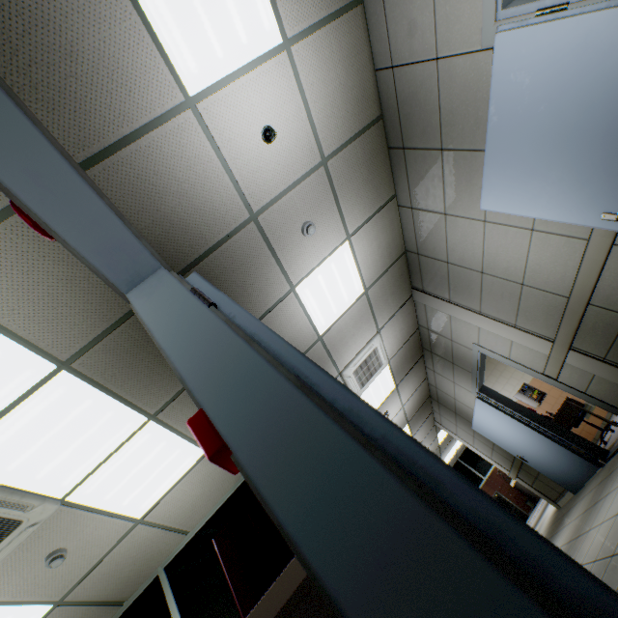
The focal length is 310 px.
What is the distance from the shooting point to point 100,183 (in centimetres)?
214

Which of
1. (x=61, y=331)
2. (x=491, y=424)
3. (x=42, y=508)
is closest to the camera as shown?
(x=61, y=331)

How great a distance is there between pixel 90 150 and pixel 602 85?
11.2ft

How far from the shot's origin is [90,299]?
2.36 meters

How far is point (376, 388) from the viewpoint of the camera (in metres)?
6.08

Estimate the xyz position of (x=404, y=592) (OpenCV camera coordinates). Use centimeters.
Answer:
(14, 41, 44)

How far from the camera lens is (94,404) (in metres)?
2.68

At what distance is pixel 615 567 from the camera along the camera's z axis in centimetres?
227

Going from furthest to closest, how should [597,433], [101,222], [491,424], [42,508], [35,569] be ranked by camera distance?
[597,433] > [491,424] > [35,569] > [42,508] > [101,222]

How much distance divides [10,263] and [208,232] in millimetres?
1334

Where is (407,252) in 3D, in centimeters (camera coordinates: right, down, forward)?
(157, -90, 491)

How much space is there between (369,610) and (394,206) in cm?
441

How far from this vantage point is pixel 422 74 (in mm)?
2947

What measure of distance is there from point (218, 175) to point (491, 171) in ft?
8.24

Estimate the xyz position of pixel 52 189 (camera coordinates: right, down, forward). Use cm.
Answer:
(-90, -42, 108)

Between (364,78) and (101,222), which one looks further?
(364,78)

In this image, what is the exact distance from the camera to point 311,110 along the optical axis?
294 cm

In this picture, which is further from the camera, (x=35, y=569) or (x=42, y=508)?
(x=35, y=569)

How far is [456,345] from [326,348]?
2.76m

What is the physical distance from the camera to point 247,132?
8.66ft

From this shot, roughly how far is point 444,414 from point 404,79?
26.6 feet

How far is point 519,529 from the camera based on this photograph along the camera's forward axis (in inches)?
20.6

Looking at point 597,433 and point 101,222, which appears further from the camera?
point 597,433
